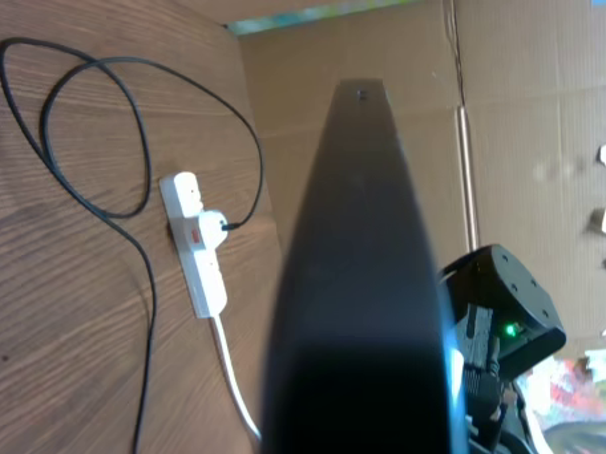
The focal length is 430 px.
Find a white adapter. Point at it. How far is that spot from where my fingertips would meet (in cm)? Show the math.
Where the fingertips would meet: at (358, 392), depth ≈ 9.5 cm
White adapter: at (197, 223), depth ≈ 56.4 cm
Forward = object depth − fingertip depth = 56.4 − 9.5 = 46.9 cm
Right of the fingertips ≈ -21.5 cm
Down from the fingertips ≈ -5.5 cm
Total distance = √(forward² + right² + down²) = √(46.9² + (-21.5)² + (-5.5)²) = 51.9 cm
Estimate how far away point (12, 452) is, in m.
0.335
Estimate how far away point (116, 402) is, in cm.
44.5
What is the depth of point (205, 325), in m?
0.634
